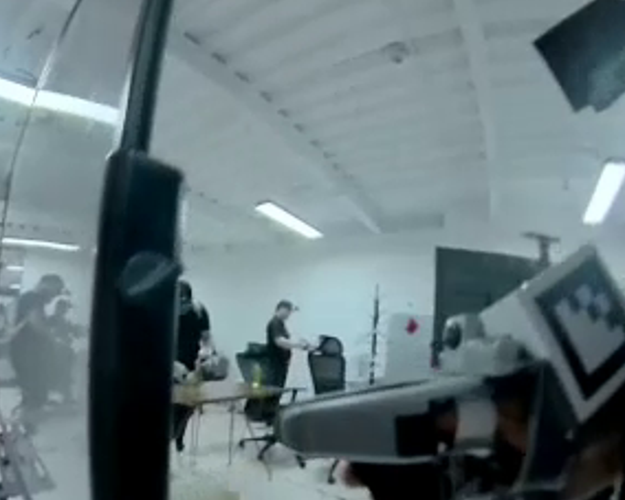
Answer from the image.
Is it the point at 390,142 or the point at 234,58 that's farther from the camera?
The point at 390,142 lies farther out.

Can you measure the point at 278,89 to the point at 234,58?
0.35 m or so.

The point at 1,109 — depth?
I'd estimate 1.73 m.

The point at 461,124 to the point at 390,142, how far?
It's about 0.51 m.

If you measured from the camera, would the point at 461,124 or the point at 269,64 be closer?
The point at 269,64 is nearer the lens.

Report the depth value at the point at 14,122.
Close to 1.89 m.

Report the point-to-point distance between the point at 1,109 and the point at 14,122.
~0.17 m

i need the depth for the point at 278,89
2.12 m.

